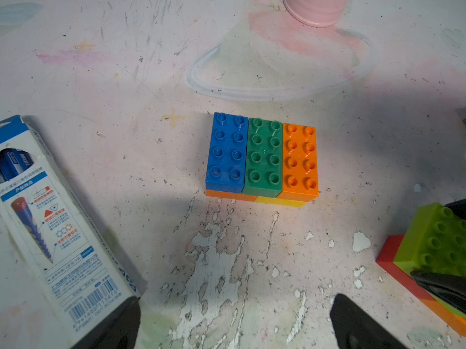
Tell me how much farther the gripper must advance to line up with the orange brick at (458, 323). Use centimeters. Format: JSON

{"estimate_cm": 4.2}

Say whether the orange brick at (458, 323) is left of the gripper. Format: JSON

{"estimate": false}

